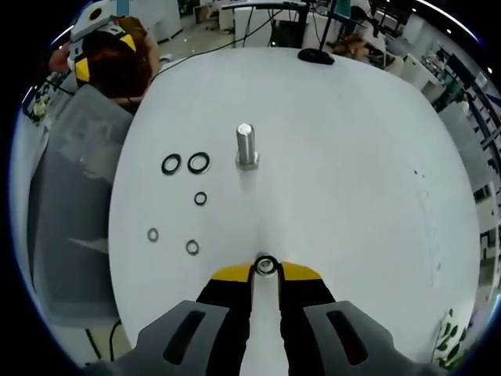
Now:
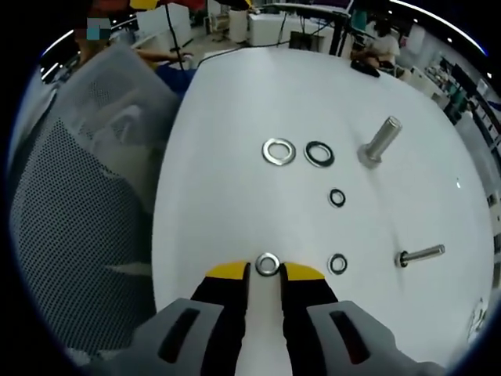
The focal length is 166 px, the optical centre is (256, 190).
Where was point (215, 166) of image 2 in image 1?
[140, 178]
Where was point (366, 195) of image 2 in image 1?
[234, 195]
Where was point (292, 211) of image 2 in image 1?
[173, 207]
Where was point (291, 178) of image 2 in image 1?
[177, 184]
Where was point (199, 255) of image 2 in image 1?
[129, 231]
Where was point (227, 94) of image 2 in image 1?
[159, 116]
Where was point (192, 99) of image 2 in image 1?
[138, 122]
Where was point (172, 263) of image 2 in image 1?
[119, 236]
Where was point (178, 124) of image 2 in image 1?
[126, 146]
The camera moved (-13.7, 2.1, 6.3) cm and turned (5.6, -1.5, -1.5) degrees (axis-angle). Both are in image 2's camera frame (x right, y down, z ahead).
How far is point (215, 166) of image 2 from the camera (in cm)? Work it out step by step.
Same point in image 1: (140, 178)
Lens distortion: too large to triangulate
Estimated depth ≈ 15.8 cm
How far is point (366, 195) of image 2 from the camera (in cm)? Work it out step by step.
Same point in image 1: (234, 195)
Lens distortion: too large to triangulate
Estimated depth ≈ 14.5 cm
